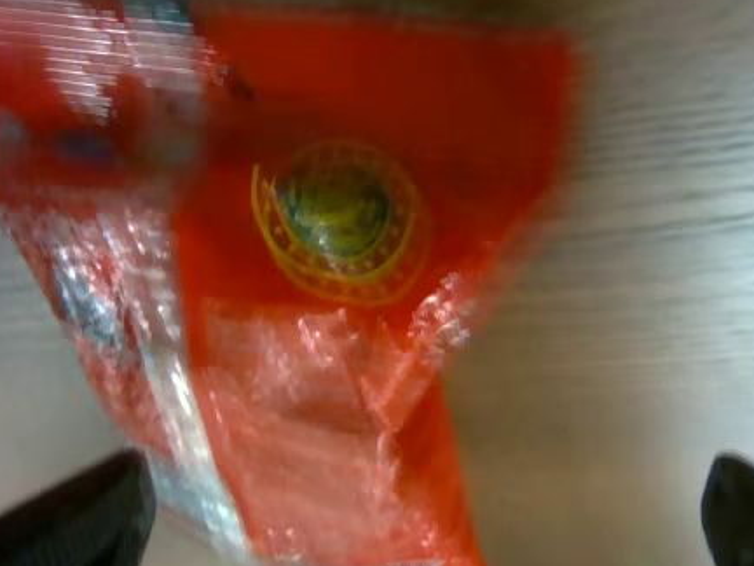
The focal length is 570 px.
Identify whether the red crinkly plastic snack packet is left or right of the gripper in the image.
left
In gripper-forward terms, how far away is the red crinkly plastic snack packet from the tips, in centimetres?
2.1
From what the wrist cam shows, up or down to be dead-on the red crinkly plastic snack packet?
up
